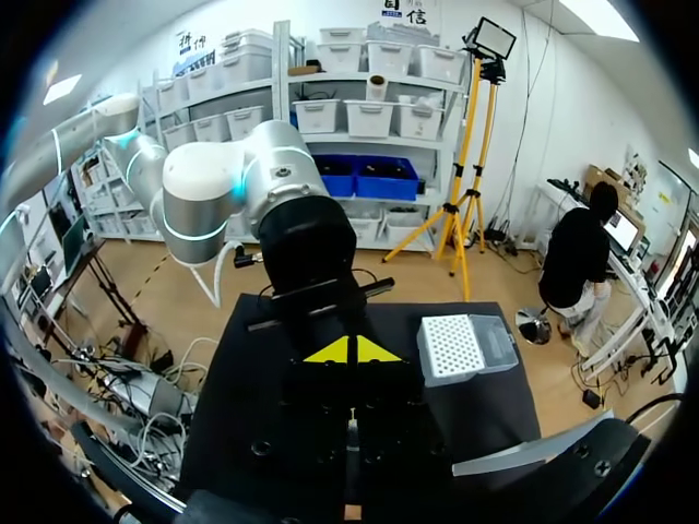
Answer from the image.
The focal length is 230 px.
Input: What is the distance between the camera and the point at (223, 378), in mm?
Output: Looks like 361 millimetres.
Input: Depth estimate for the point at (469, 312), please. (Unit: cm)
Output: It's 50.9 centimetres away.
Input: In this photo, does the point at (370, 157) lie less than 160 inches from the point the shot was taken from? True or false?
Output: true
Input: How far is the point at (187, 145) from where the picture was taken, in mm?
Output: It's about 206 millimetres away.
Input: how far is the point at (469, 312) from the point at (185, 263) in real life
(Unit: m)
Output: I'd say 0.596 metres.
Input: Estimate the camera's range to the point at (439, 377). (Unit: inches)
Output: Approximately 13.2 inches.
